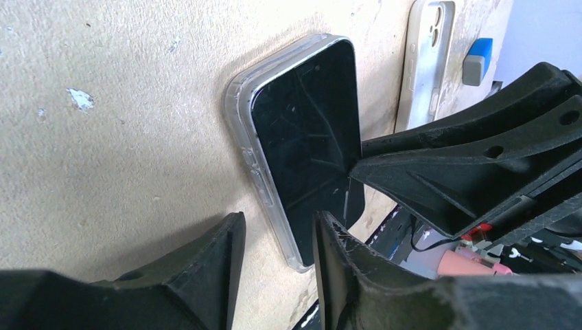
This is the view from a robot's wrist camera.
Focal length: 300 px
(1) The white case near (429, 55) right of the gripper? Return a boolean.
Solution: True
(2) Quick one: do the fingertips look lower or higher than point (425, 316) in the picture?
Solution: The fingertips are higher in the picture.
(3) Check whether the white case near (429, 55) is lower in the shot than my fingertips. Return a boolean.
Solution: False.
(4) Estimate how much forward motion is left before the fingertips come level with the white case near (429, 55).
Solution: It's 18.3 cm.
